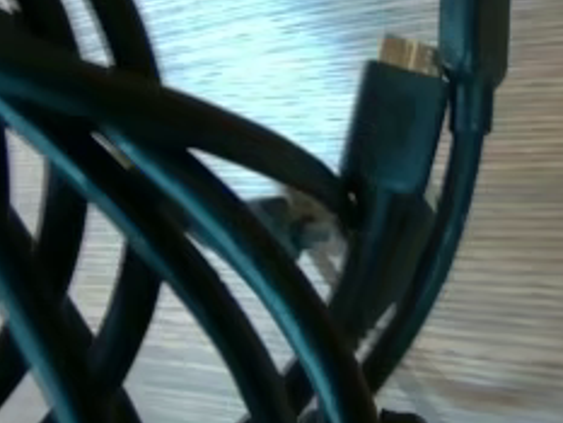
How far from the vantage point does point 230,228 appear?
0.088m

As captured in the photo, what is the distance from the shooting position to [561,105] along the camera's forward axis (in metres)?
0.200

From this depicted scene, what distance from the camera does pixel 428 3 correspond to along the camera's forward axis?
0.715 ft

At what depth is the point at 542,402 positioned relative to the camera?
0.215 meters

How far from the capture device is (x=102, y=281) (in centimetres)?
31.5

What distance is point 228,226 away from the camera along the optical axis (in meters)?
0.088

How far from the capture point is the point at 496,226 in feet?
0.707

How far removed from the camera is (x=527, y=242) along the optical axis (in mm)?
211
